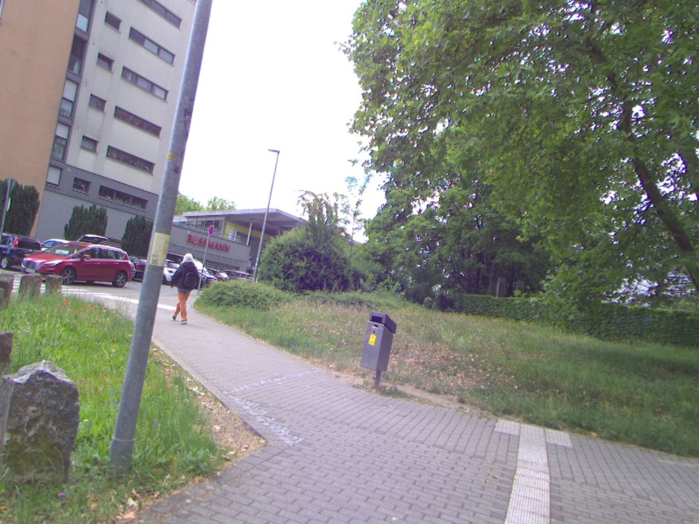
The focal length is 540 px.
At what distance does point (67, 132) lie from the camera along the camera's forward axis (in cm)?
3456

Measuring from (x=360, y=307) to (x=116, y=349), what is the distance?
1398 cm

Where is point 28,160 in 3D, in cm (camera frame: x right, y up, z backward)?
(-1946, 595, -3240)

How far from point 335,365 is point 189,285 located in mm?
4690

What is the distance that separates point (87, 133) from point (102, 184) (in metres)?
3.38

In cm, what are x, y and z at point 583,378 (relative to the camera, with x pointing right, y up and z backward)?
(418, -201, -987)

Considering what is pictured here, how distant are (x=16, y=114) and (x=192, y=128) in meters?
34.2

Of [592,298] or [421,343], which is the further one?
[592,298]

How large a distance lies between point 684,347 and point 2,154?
35185mm

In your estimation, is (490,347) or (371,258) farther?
(371,258)

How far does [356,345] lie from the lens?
12705 millimetres

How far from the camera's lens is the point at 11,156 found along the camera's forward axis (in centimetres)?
3148

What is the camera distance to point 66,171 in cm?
3468

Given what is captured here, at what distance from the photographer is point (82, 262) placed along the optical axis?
68.2ft

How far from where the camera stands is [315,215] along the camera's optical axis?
21.9 m

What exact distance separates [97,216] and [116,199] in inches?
286

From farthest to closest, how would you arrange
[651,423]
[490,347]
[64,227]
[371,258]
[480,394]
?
[64,227], [371,258], [490,347], [480,394], [651,423]

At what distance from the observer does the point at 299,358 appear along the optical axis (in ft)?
35.1

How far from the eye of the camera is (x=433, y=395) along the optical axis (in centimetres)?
861

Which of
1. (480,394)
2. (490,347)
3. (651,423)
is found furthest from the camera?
(490,347)

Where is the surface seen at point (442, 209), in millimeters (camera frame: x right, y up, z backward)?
(4779, 2548, -28252)

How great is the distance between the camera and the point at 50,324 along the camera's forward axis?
7978 mm
